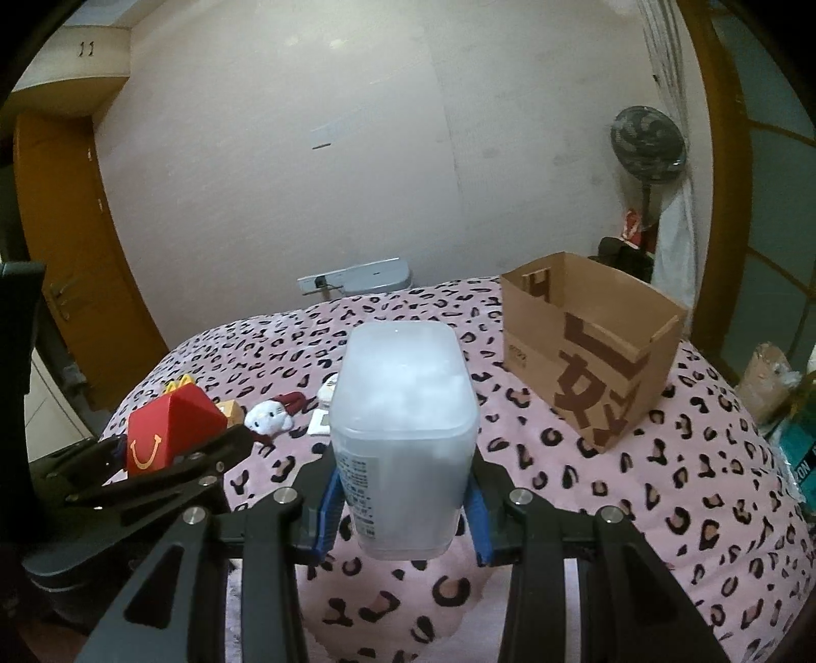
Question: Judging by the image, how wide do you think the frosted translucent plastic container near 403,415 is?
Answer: 3.7 cm

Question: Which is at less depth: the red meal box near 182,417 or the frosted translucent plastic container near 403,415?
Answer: the frosted translucent plastic container

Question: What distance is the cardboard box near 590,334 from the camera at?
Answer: 28.2 cm

